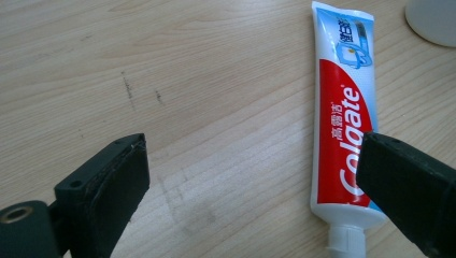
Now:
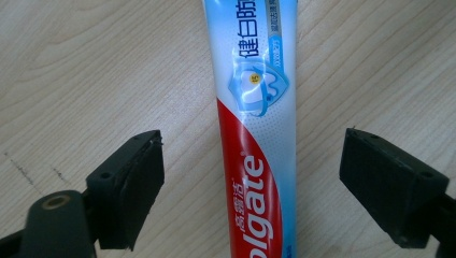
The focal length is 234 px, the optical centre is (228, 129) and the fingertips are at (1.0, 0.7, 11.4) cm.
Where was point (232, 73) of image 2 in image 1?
[335, 45]
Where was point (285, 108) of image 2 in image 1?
[371, 72]
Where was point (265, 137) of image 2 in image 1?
[359, 80]
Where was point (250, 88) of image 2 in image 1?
[348, 54]
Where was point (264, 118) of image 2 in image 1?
[358, 71]
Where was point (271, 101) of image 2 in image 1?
[362, 64]
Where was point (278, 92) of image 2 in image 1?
[366, 62]
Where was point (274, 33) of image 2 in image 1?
[362, 37]
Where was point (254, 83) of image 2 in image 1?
[351, 52]
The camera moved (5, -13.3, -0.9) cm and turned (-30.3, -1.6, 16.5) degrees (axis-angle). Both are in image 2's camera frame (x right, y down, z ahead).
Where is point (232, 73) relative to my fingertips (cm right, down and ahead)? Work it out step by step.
Match in image 1: (335, 45)
Lens distortion: small
Without the rotation = (335, 45) rotated by (30.3, 1.6, -16.5) degrees = (334, -206)
Shift in y = -206 − 73 = -279 px
Pixels from centre = -206 − 129 = -335 px
Depth = (focal length × move down − pixels from centre × move ahead) / shift = (234 × (-13.3) − (-335) × (-0.9)) / (-279) = (-3112.2 − 301.5) / (-279) = -3413.7 / (-279) = 12.2 cm
Right of the camera = (x − centre x) × depth / focal length = (232 − 228) × 12.2 / 234 = 0.2 cm
Down from the camera = (y − centre y) × depth / focal length = (73 − 129) × 12.2 / 234 = -2.9 cm
From the fingertips = (right, down, depth) − fingertips = (0.2, -2.9, 12.2) − (1.0, 0.7, 11.4) = (-0.8, -3.6, 0.8) cm
If I closed now, would that point be between the fingertips? no
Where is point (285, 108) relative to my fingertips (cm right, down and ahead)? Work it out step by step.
Match in image 1: (371, 72)
Lens distortion: small
Without the rotation = (371, 72) rotated by (30.3, 1.6, -16.5) degrees = (389, -167)
Shift in y = -167 − 108 = -275 px
Pixels from centre = -167 − 129 = -296 px
Depth = (focal length × move down − pixels from centre × move ahead) / shift = (234 × (-13.3) − (-296) × (-0.9)) / (-275) = (-3112.2 − 266.4) / (-275) = -3378.6 / (-275) = 12.3 cm
Right of the camera = (x − centre x) × depth / focal length = (285 − 228) × 12.3 / 234 = 3.0 cm
Down from the camera = (y − centre y) × depth / focal length = (108 − 129) × 12.3 / 234 = -1.1 cm
From the fingertips = (right, down, depth) − fingertips = (3.0, -1.1, 12.3) − (1.0, 0.7, 11.4) = (2.0, -1.8, 0.9) cm
If I closed now, would that point be between the fingertips? maybe
